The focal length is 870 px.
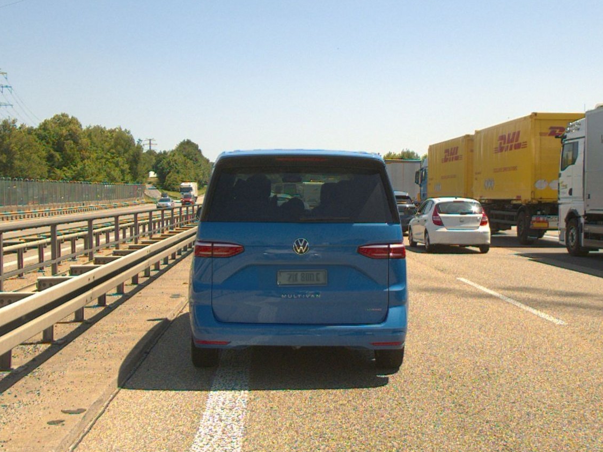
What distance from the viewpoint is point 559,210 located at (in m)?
24.4

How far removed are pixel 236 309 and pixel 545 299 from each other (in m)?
7.40

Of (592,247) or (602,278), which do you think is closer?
(602,278)

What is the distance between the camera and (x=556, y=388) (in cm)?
700

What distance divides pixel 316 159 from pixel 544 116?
2199cm

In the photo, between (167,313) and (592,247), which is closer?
(167,313)

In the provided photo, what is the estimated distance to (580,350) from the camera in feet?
28.8

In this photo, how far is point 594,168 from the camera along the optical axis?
21.8 m

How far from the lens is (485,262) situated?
66.5 feet

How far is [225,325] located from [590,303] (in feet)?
24.3

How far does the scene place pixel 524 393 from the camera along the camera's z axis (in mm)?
6881

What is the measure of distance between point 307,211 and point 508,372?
7.43ft

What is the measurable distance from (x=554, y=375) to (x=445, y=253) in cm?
1590

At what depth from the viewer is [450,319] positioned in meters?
10.8

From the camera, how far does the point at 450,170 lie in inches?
1532

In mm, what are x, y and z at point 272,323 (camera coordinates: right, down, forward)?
(-233, 748, 7058)

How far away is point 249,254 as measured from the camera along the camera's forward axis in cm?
702

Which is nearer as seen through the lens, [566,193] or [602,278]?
[602,278]

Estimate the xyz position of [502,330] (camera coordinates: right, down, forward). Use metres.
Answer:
(2.31, 1.14, 10.05)

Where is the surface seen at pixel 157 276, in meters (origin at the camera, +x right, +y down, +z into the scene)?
(-2.49, 0.84, 14.99)

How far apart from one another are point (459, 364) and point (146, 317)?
154 inches

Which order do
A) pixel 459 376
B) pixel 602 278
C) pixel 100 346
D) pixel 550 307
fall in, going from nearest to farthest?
pixel 459 376
pixel 100 346
pixel 550 307
pixel 602 278

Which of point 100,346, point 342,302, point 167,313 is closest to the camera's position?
point 342,302
